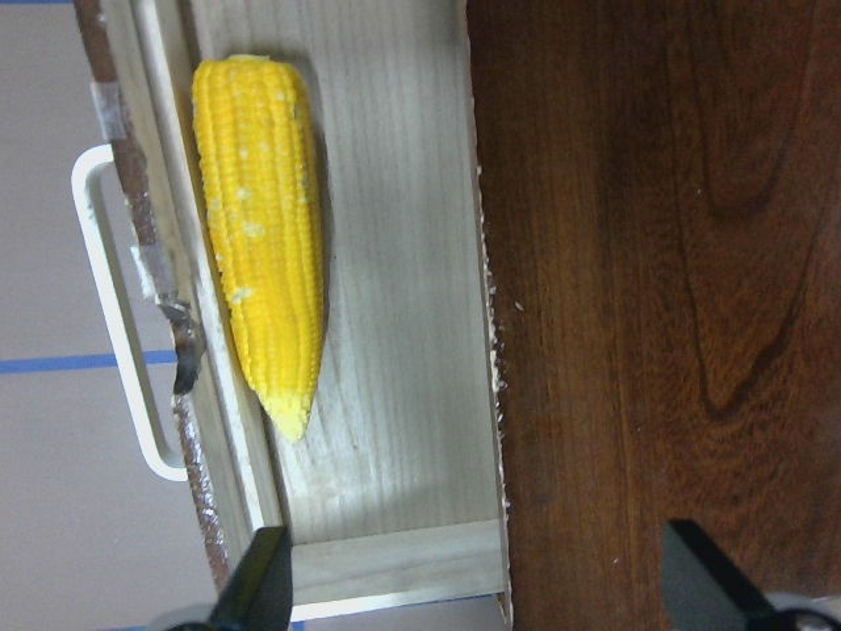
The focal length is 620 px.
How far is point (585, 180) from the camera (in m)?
0.24
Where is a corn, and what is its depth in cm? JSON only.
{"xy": [252, 125], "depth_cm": 24.4}
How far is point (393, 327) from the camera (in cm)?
31.4
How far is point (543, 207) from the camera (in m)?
0.24
